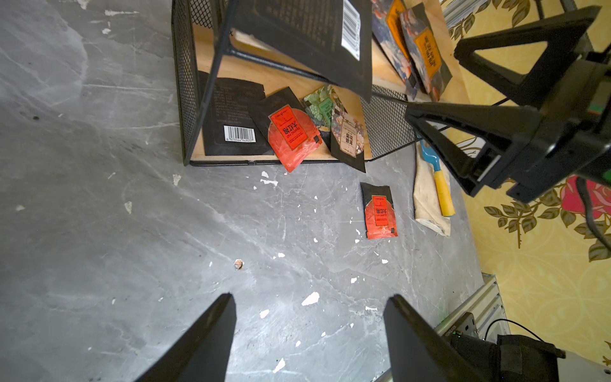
Prompt: Depth of the surface at column 239, row 177 from the viewer?
[A] 885 mm
[B] 1656 mm
[C] 473 mm
[D] 253 mm
Response: D

Prompt: Depth of the surface at column 121, row 164 from the viewer?
[A] 67 mm
[B] 193 mm
[C] 114 mm
Response: B

Prompt: Depth of the surface at column 124, row 28 from the viewer?
[A] 140 mm
[B] 217 mm
[C] 90 mm
[D] 58 mm
Response: B

Prompt: Depth of the surface at column 233, row 196 from the viewer?
[A] 244 mm
[B] 147 mm
[C] 88 mm
Response: A

Prompt: Depth of the surface at column 494, row 221 from the viewer?
[A] 3395 mm
[B] 612 mm
[C] 1083 mm
[D] 1917 mm
Response: B

Prompt: Depth of the surface at column 230, row 189 from the viewer?
[A] 494 mm
[B] 59 mm
[C] 120 mm
[D] 243 mm
Response: D

Prompt: What depth does the camera see the surface at column 440, row 36 at?
[A] 251 mm
[B] 121 mm
[C] 1081 mm
[D] 521 mm
Response: A

Prompt: The surface at column 239, row 177 from the surface at column 440, row 36, distance?
[A] 284 mm
[B] 455 mm
Response: A

